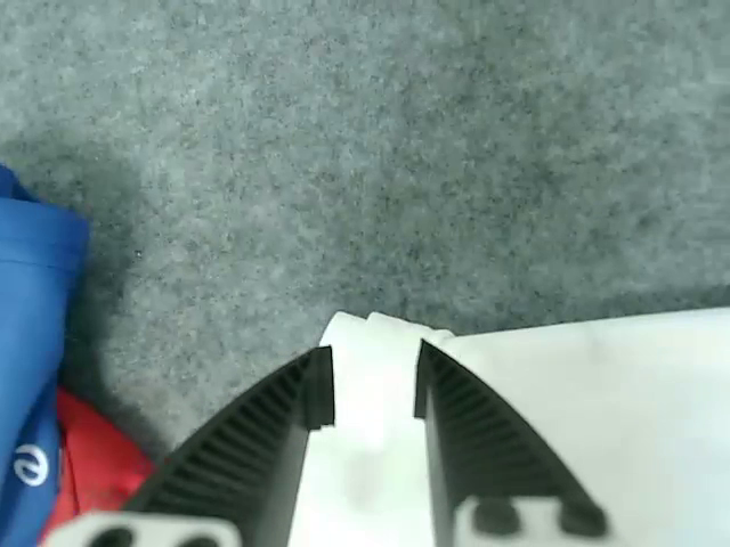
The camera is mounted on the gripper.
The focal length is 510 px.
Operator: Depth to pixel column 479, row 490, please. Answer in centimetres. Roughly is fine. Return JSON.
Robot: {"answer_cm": 8}
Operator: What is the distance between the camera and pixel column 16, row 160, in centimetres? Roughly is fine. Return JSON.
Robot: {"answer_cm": 18}
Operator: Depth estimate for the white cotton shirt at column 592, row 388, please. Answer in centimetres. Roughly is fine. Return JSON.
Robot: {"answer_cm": 16}
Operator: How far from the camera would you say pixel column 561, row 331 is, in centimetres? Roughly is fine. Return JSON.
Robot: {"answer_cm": 16}
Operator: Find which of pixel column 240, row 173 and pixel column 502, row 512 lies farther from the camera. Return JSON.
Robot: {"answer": "pixel column 240, row 173"}
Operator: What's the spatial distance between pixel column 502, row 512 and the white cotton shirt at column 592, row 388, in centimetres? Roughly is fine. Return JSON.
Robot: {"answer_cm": 10}
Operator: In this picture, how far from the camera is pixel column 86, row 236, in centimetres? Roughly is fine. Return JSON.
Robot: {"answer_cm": 16}
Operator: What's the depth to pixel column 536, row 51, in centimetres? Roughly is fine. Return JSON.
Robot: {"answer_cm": 16}
